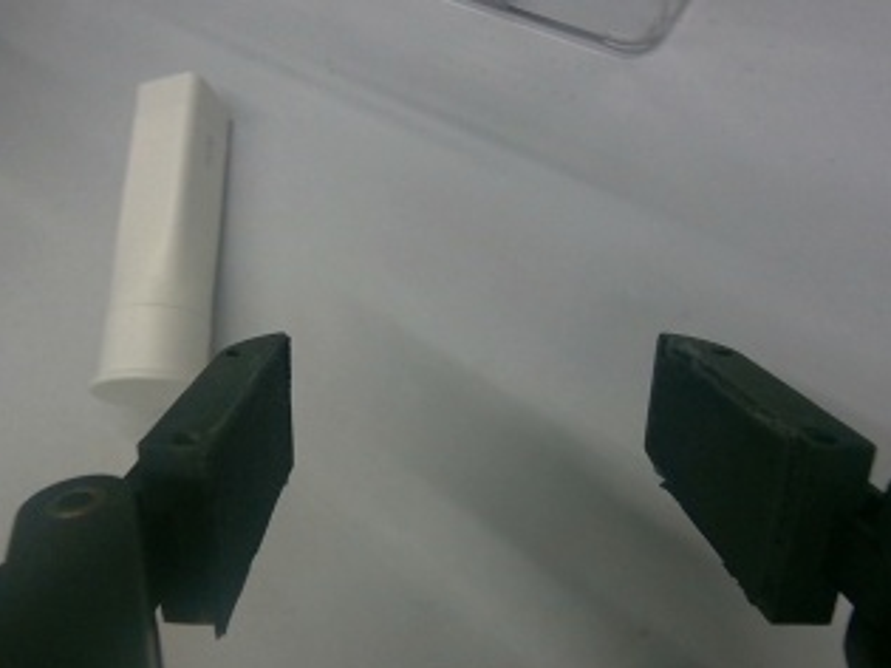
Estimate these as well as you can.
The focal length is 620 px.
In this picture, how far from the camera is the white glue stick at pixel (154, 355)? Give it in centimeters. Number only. 13.8
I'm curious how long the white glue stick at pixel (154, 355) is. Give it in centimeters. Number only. 9.0
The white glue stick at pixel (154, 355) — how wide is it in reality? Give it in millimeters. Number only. 23
